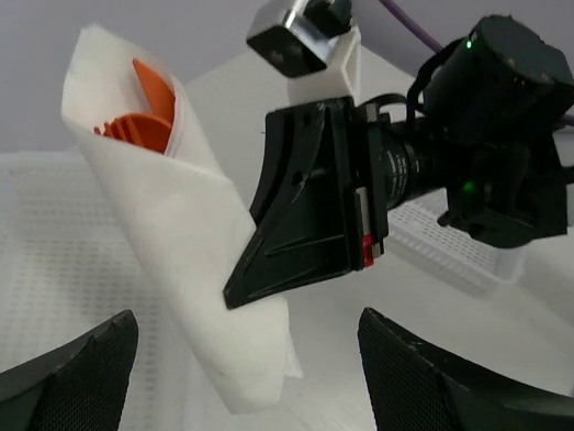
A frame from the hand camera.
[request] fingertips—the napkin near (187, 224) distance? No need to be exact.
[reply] ~7cm
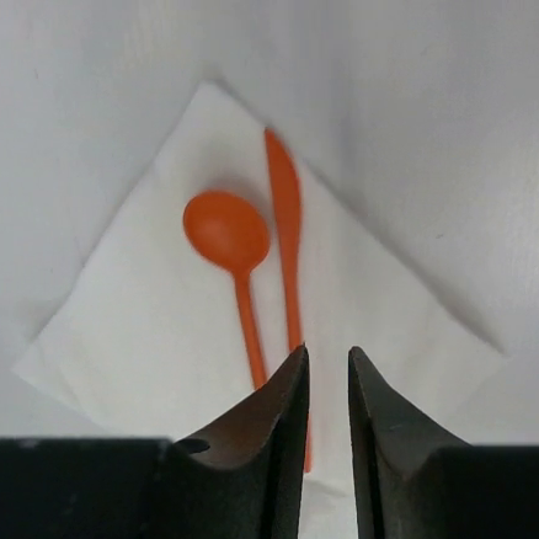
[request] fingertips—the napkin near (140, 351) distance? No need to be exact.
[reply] ~18cm
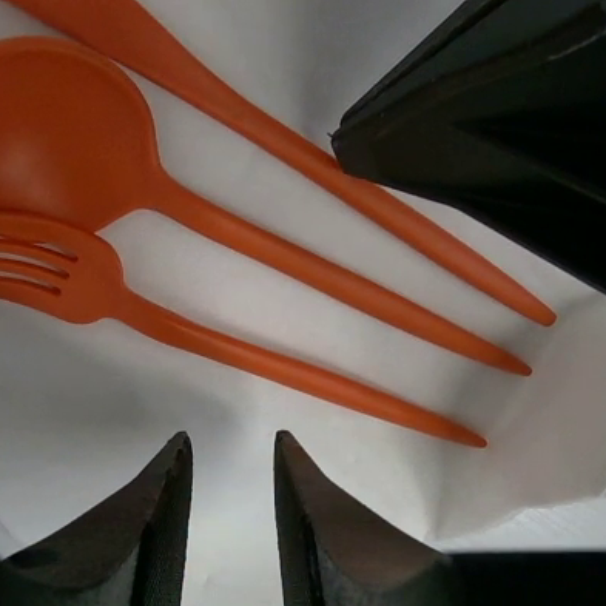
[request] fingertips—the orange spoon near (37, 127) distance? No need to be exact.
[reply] ~8cm
